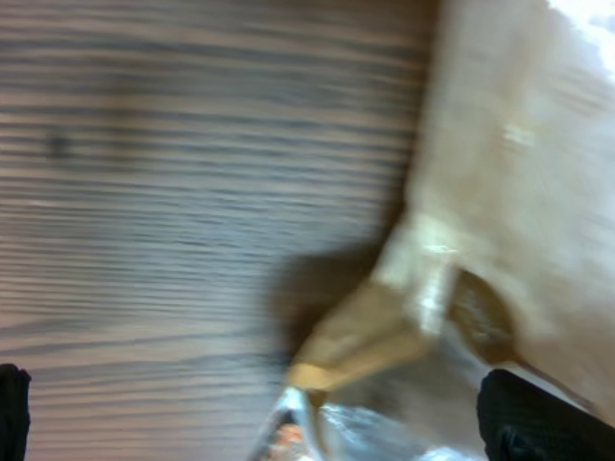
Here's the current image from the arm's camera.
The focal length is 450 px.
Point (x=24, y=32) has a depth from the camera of 9.5 cm.
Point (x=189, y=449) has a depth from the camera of 19.5 cm.
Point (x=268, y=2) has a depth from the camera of 9.6 cm.
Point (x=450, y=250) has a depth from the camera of 13.5 cm.
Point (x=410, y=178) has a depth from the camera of 12.4 cm.
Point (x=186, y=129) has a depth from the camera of 11.1 cm.
